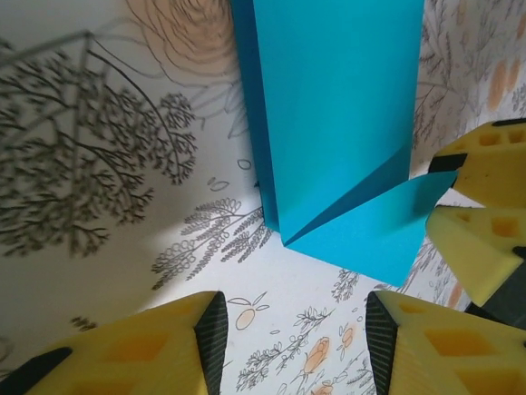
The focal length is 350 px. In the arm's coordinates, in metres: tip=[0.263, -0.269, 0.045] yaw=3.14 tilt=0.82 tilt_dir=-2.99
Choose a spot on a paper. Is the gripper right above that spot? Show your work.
Paper: pixel (329, 29)
Going straight down, the gripper lands at: (227, 264)
Error right in the image: about 0.038 m
Error up in the image: about 0.070 m
Image right, in the arm's axes = (cos(yaw), sin(yaw)) = (cos(3.14), sin(3.14)) = (-1.000, 0.002)
Image up, in the arm's axes = (-sin(yaw), cos(yaw)) = (-0.002, -1.000)
Move = error right * image right + error up * image up = 0.038 * (-1.000, 0.002) + 0.070 * (-0.002, -1.000) = (-0.038, -0.070) m
New position = tip + move = (0.263, -0.269) + (-0.038, -0.070) = (0.225, -0.339) m
Distance to move = sqrt((-0.038)^2 + (-0.070)^2) = 0.080 m
Lined up (within 0.02 m)? 0.080 >= 0.02, so no
